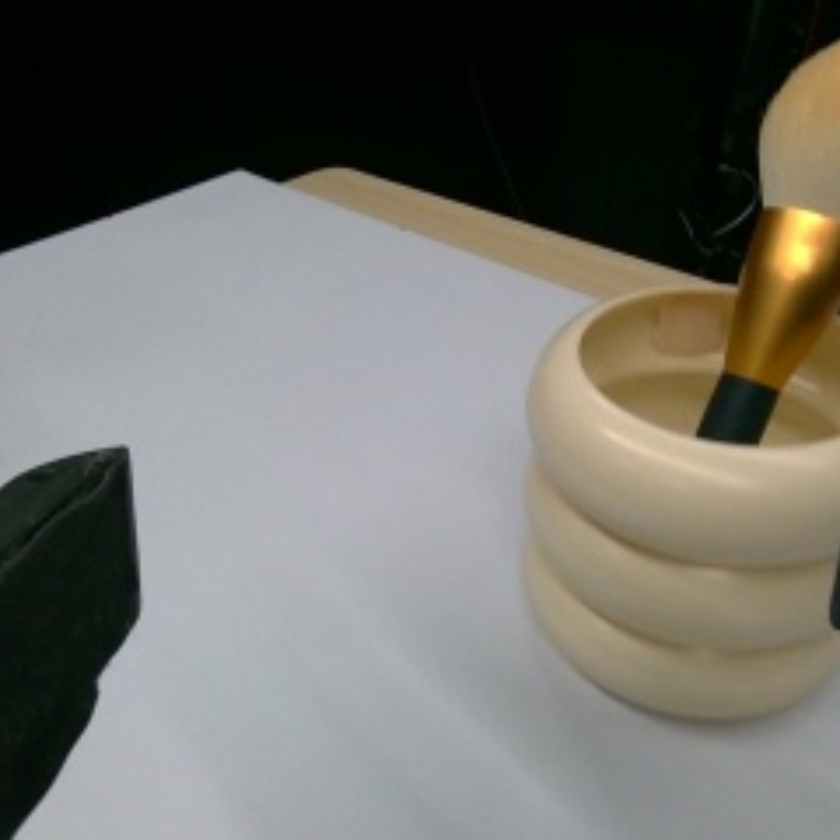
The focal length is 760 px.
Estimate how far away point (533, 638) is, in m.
0.251
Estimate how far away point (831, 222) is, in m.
0.198
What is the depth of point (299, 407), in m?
0.365
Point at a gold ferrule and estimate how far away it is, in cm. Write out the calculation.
Pixel: (810, 250)
Opposite edges: (764, 384), (821, 215)
Size in pixels = sqrt((821 - 764)**2 + (384 - 215)**2) = 178 px
True size ~ 4.6 cm
Distance from the camera = focal length * true size / size in pixels = 760 * 4.6 / 178 = 19.6 cm
